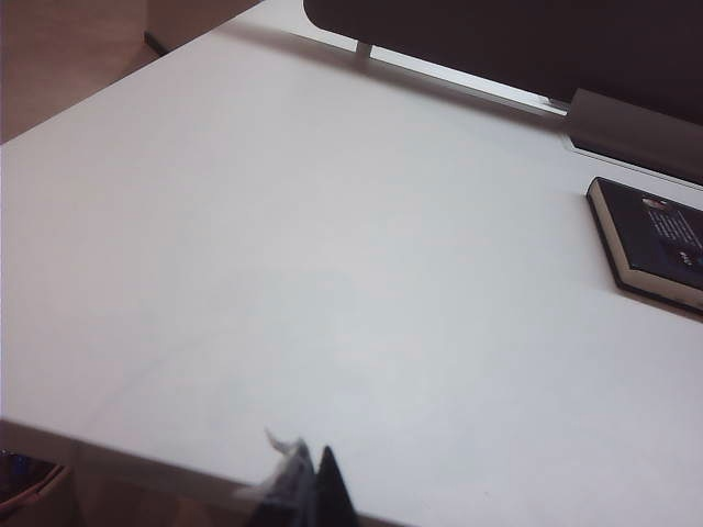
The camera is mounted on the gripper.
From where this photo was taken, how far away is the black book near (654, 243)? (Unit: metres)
Close to 0.443 metres.
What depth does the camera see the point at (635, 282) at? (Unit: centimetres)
It's 41.0 centimetres away.
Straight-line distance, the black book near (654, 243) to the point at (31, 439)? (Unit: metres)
I'd say 0.470 metres.
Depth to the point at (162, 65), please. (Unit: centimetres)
Close to 54.9 centimetres.
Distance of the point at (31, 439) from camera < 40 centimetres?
Yes.
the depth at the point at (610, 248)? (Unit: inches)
17.8 inches, roughly.
